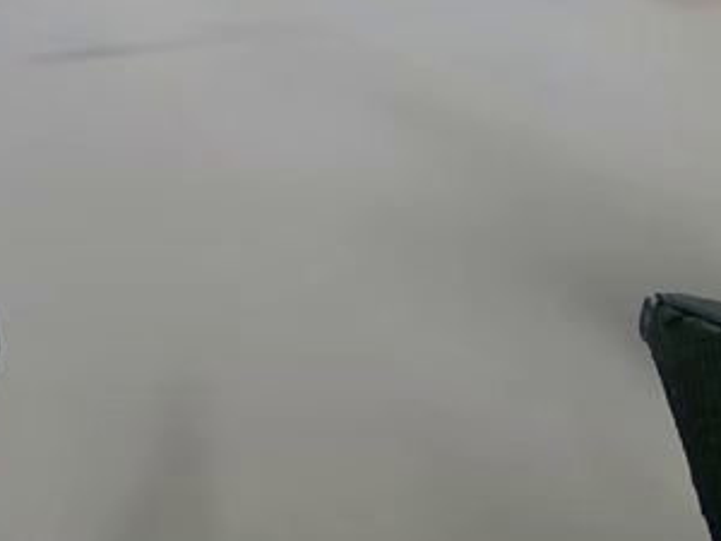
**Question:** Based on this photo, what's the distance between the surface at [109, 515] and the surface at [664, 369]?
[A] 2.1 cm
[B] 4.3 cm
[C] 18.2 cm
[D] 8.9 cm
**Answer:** [D]

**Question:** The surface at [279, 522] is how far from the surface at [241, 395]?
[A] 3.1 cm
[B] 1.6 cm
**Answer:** [A]

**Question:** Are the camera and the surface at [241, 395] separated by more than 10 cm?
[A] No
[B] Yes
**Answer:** [B]

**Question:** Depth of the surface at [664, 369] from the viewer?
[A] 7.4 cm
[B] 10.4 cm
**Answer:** [B]

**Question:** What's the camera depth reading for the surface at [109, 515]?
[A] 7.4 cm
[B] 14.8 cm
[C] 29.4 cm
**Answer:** [B]

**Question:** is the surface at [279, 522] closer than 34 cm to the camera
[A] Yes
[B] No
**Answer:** [A]

